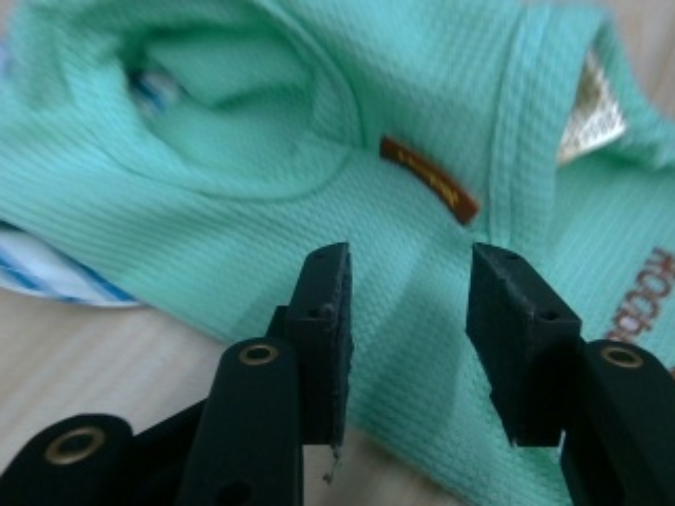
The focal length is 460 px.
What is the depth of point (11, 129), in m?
0.110
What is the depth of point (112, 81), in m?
0.116
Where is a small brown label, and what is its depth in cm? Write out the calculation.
Location: (397, 152)
Edge pixels: (382, 138), (473, 214)
Apparent span = sqrt((473 - 382)^2 + (214 - 138)^2) = 119 px
True span: about 3.0 cm
Distance = focal length * true span / apparent span = 460 * 3.0 / 119 = 11.6 cm
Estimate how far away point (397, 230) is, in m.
0.113
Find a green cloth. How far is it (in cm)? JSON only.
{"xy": [188, 197], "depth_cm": 10.8}
